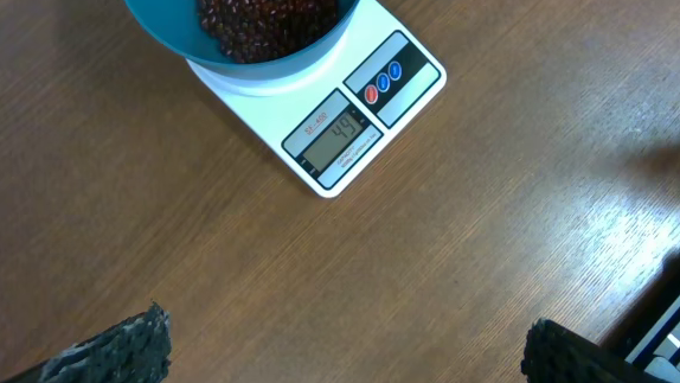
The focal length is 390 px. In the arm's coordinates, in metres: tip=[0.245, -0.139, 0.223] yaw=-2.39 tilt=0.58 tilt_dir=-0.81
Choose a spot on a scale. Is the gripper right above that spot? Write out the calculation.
Scale: pixel (327, 113)
Spot straight below the gripper: (353, 275)
Offset right in the picture ≈ -0.022 m
Offset up in the picture ≈ 0.133 m
Picture right, in the arm's axes = (cos(yaw), sin(yaw)) = (cos(-2.39), sin(-2.39)) = (-0.731, -0.683)
Picture up, in the arm's axes = (-sin(yaw), cos(yaw)) = (0.683, -0.731)
Move = offset right × picture right + offset up × picture up = -0.022 × (-0.731, -0.683) + 0.133 × (0.683, -0.731) = (0.107, -0.082) m
Goal = tip + move = (0.245, -0.139) + (0.107, -0.082) = (0.352, -0.221) m
Length of the move = √(0.107² + (-0.082)²) = 0.135 m
Lined up (within 0.02 m)? 0.135 ≥ 0.02, so no
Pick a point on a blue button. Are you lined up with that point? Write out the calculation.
Blue button: pixel (396, 70)
Spot straight below the gripper: (353, 275)
Offset right in the picture ≈ 0.035 m
Offset up in the picture ≈ 0.172 m
Picture right, in the arm's axes = (cos(yaw), sin(yaw)) = (cos(-2.39), sin(-2.39)) = (-0.731, -0.683)
Picture up, in the arm's axes = (-sin(yaw), cos(yaw)) = (0.683, -0.731)
Move = offset right × picture right + offset up × picture up = 0.035 × (-0.731, -0.683) + 0.172 × (0.683, -0.731) = (0.092, -0.150) m
Goal = tip + move = (0.245, -0.139) + (0.092, -0.150) = (0.337, -0.289) m
Length of the move = √(0.092² + (-0.150)²) = 0.176 m
Lined up (within 0.02 m)? 0.176 ≥ 0.02, so no
